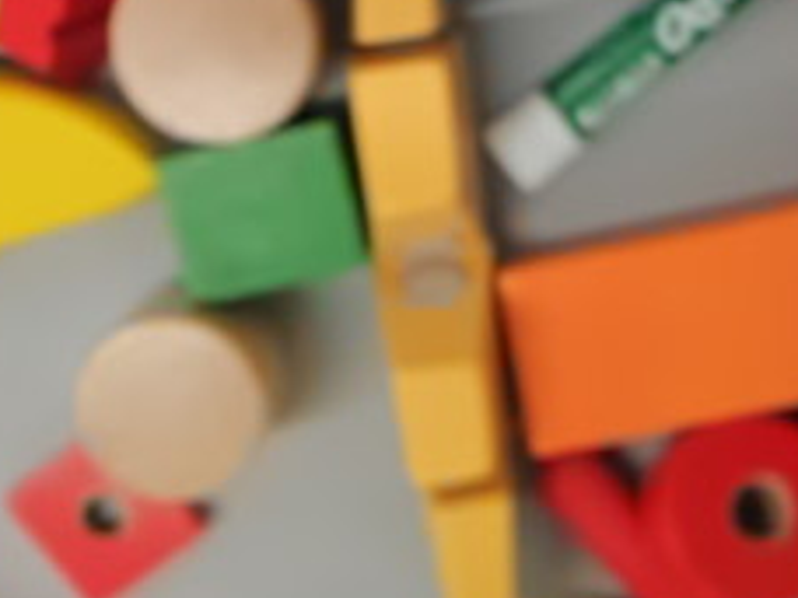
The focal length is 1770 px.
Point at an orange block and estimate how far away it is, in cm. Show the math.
Location: (750, 312)
Edge pixels: (691, 230), (730, 418)
Span in the image = sqrt((730 - 691)**2 + (418 - 230)**2) = 192 px
True span ~ 4.4 cm
Distance from the camera = focal length * true span / span in the image = 1770 * 4.4 / 192 = 40.6 cm
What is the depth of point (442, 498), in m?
0.393
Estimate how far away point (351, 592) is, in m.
0.437
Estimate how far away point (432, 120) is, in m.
0.367
